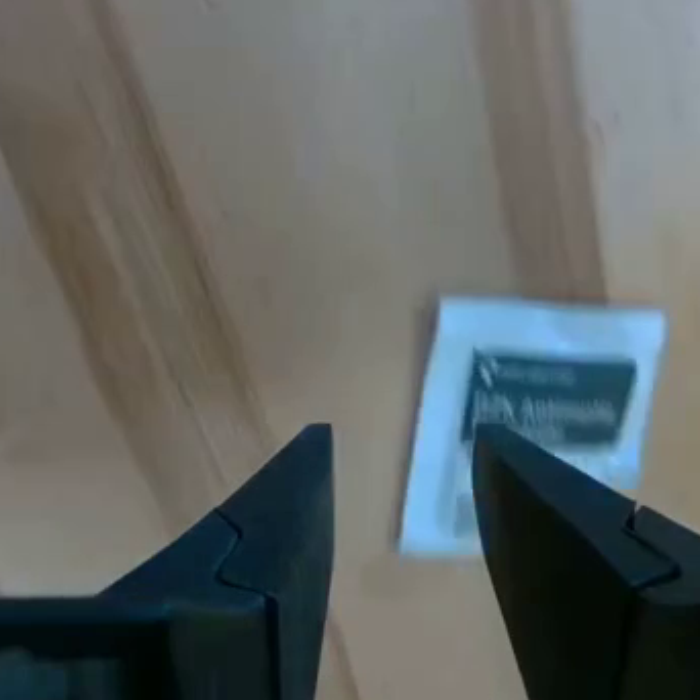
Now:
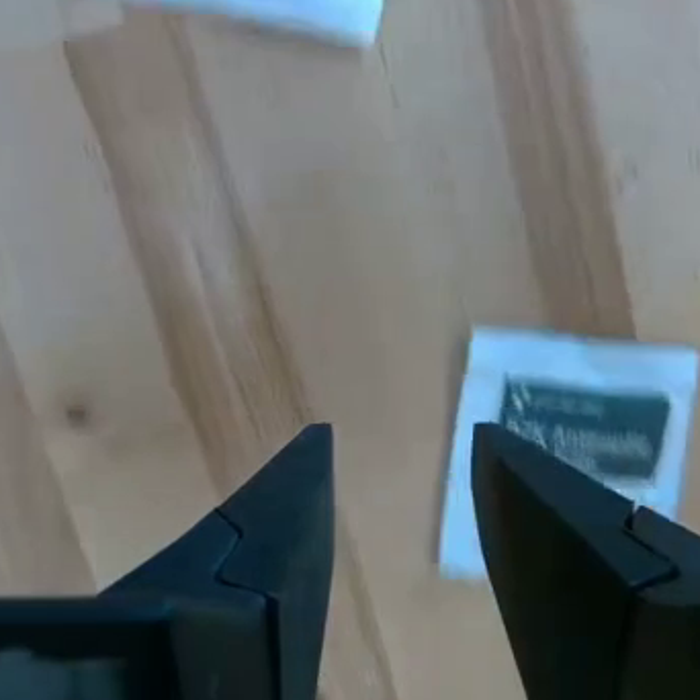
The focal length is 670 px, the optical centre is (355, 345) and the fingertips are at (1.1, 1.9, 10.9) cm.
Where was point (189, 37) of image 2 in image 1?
out of view
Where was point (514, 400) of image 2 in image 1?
[482, 374]
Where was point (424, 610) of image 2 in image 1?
[380, 593]
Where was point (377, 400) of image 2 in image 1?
[335, 381]
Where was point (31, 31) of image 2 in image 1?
out of view
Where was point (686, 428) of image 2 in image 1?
[649, 393]
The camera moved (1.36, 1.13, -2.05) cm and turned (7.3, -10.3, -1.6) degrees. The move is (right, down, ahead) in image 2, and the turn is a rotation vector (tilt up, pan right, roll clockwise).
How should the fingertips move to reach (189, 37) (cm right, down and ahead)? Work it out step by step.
Match in image 1: out of view, so can't triangulate
Depth by eye ≈ 13.1 cm
Right of the camera = (x - centre x) * depth / focal length = (189 - 355) * 13.1 / 670 = -3.2 cm
Down from the camera = (y - centre y) * depth / focal length = (37 - 345) * 13.1 / 670 = -6.0 cm
Offset = (right, down, depth) - fingertips = (-3.2, -6.0, 13.1) - (1.1, 1.9, 10.9) = (-4.3, -7.9, 2.2) cm
Between the fingers? no
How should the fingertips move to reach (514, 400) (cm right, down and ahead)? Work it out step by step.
Match in image 1: (482, 374)
Lens distortion: small
With the camera's turn undone = (482, 374) rotated by (-7.3, 10.3, 1.6) degrees = (614, 470)
Parallax in x = 614 - 514 = 100 px
Pixels from centre = 614 - 355 = 259 px
Depth = (focal length * move right - pixels from centre * move ahead) / parallax = (670 * 1.36 - 259 * (-2.05)) / 100 = (911.2 - (-530.95)) / 100 = 1442.15 / 100 = 14.4 cm
Right of the camera = (x - centre x) * depth / focal length = (514 - 355) * 14.4 / 670 = 3.4 cm
Down from the camera = (y - centre y) * depth / focal length = (400 - 345) * 14.4 / 670 = 1.2 cm
Offset = (right, down, depth) - fingertips = (3.4, 1.2, 14.4) - (1.1, 1.9, 10.9) = (2.3, -0.7, 3.5) cm
Between the fingers? no
